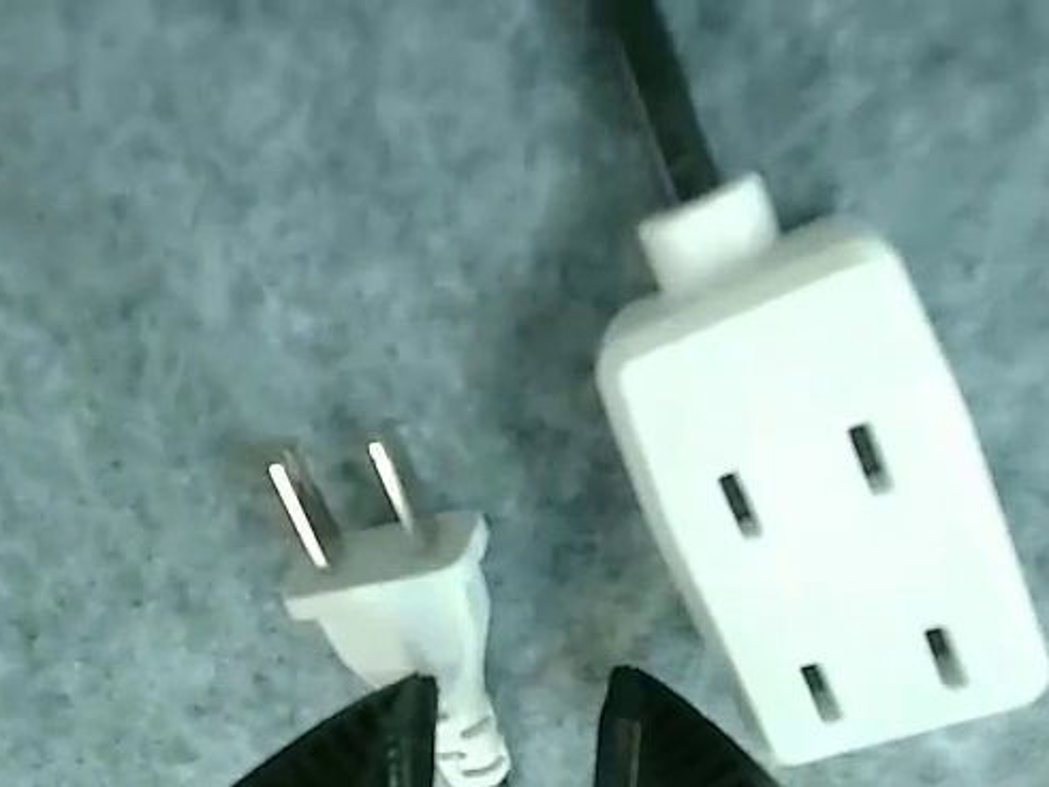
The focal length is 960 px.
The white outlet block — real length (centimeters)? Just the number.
5.8
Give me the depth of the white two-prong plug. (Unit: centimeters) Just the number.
11.4
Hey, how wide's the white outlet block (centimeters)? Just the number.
3.0
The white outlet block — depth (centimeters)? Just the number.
9.0
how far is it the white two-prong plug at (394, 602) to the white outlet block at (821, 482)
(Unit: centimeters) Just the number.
5.1
